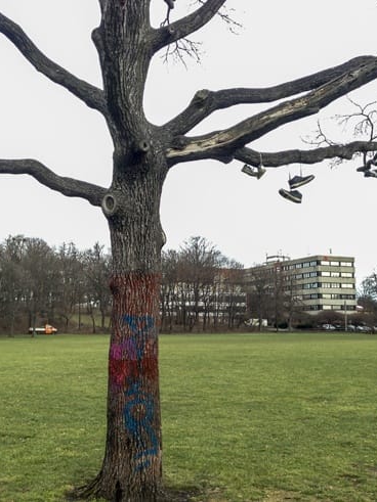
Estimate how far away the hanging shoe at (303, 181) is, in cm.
593.4
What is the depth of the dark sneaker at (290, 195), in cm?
596.9
